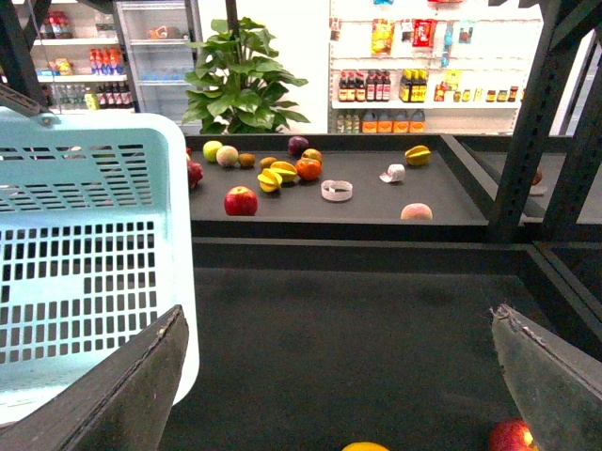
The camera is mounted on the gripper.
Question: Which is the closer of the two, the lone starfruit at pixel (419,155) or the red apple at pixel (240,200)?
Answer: the red apple

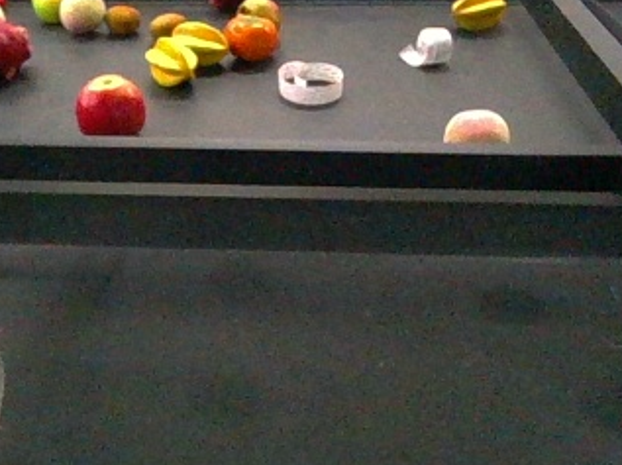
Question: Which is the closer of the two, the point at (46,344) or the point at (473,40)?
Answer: the point at (46,344)

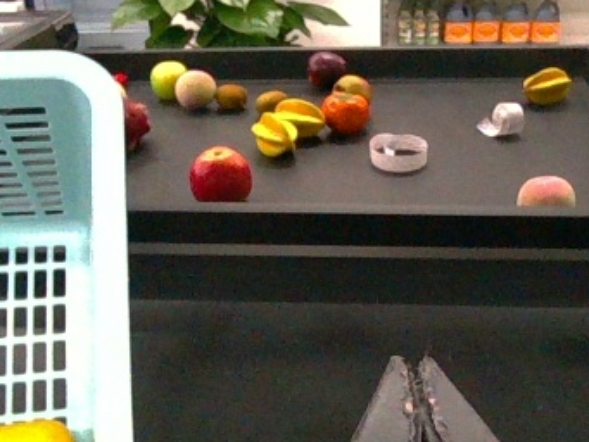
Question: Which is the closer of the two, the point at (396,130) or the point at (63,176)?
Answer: the point at (63,176)

